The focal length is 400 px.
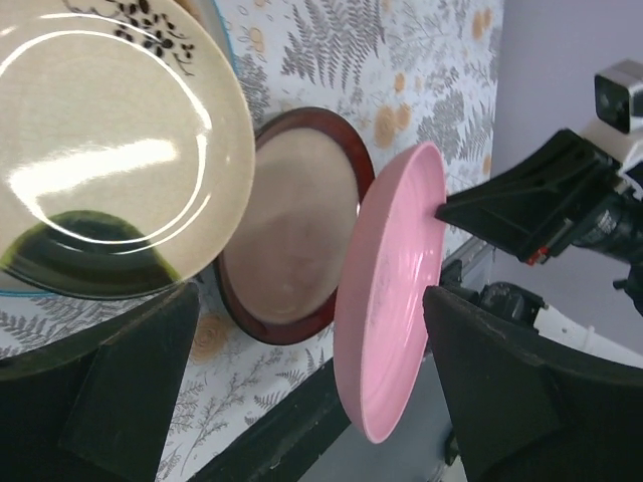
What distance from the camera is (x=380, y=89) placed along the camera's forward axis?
416 mm

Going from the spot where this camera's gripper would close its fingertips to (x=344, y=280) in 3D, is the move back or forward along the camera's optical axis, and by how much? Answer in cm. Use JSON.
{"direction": "forward", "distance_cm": 4.3}

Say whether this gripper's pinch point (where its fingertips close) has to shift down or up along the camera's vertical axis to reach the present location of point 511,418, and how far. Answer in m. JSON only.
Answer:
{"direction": "down", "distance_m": 0.018}

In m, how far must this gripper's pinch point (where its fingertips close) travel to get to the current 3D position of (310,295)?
0.241

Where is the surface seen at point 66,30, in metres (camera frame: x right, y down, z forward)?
(-0.109, -0.094, 0.171)

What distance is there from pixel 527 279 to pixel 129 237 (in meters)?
0.821

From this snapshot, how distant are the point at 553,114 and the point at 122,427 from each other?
2.581 ft

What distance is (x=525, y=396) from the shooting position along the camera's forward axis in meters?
0.076

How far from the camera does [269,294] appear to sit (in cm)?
34.8

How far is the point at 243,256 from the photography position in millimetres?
317

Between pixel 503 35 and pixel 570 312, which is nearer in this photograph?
pixel 503 35

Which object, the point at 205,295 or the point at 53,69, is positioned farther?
the point at 205,295

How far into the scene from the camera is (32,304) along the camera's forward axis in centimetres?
21.0

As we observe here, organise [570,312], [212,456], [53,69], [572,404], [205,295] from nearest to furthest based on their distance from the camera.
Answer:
[572,404] → [53,69] → [205,295] → [212,456] → [570,312]

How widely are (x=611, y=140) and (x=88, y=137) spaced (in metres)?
0.357

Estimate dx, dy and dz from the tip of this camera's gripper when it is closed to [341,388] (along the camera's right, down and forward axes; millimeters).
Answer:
(15, 55, 51)

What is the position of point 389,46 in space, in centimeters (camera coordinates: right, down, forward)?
(8.0, -20.9, 41.3)

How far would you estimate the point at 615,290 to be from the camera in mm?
717

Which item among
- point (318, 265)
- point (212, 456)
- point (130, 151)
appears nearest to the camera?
point (130, 151)

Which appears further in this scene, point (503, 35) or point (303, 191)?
point (503, 35)

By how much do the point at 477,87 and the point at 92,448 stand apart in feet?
2.232

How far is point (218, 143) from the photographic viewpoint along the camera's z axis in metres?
0.232

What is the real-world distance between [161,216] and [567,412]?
0.198 metres

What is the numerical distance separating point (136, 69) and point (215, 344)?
204 millimetres

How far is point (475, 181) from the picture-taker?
2.249ft

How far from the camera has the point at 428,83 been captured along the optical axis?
0.493 m

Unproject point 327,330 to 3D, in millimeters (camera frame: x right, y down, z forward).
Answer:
(15, 93, 427)
